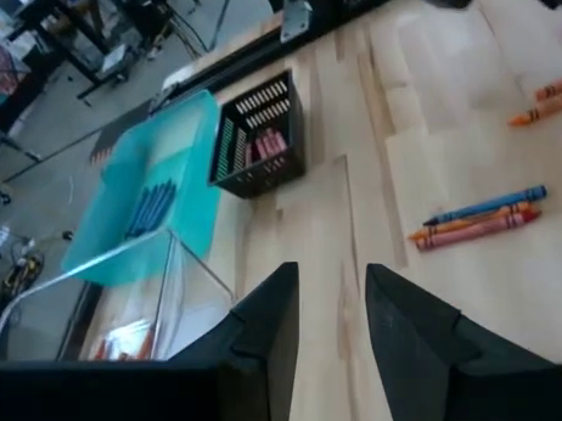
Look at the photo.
Prompt: From the camera's perspective, should a hand pushing the blue crayon @ (530, 195) sideways away from the gripper start on its right or left side?
Response: Left

Prompt: From the camera's view, if the gripper moved a little leftward, would the space between it and the red crayon @ (495, 225) get smaller or larger?
Response: Larger

Prompt: Is the blue crayon @ (530, 195) inside a full-height crop that spans from the image's right edge to the gripper?
Response: Yes

Prompt: On which side of the red crayon @ (495, 225), right or left as the camera sees it, should a brace go so it doesn't tip when the gripper pulls it sideways?
Response: Left

